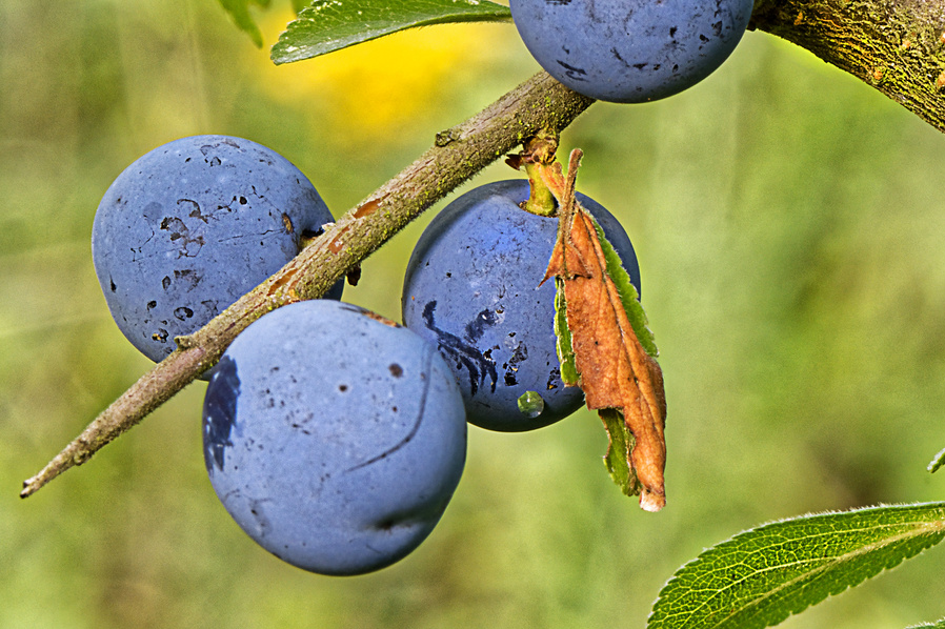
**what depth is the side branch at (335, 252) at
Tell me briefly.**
Approximately 0.093 metres.

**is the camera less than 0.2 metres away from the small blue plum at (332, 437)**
Yes

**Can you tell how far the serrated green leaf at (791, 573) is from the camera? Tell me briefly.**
Around 0.106 metres.

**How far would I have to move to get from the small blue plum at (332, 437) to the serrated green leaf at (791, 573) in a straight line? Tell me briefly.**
Roughly 0.030 metres in a straight line.

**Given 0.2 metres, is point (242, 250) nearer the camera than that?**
Yes

